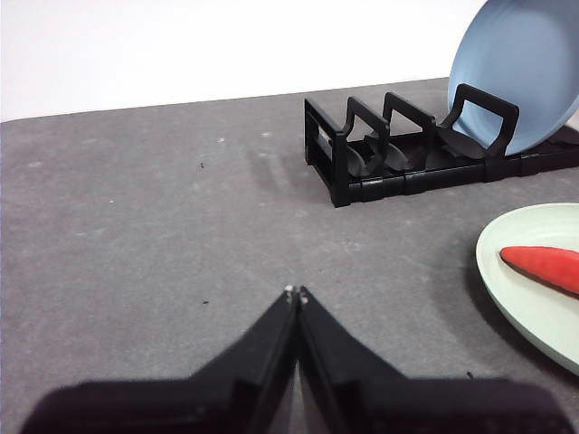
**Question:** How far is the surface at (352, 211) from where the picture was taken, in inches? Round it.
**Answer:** 16 in

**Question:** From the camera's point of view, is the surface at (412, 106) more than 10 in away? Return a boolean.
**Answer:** true

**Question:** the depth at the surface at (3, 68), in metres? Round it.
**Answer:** 0.65 m

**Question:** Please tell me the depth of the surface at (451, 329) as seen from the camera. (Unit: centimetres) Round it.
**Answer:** 28 cm

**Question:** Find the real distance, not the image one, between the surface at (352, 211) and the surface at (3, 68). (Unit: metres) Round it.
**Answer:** 0.61 m

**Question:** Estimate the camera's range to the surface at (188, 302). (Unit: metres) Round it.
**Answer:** 0.31 m

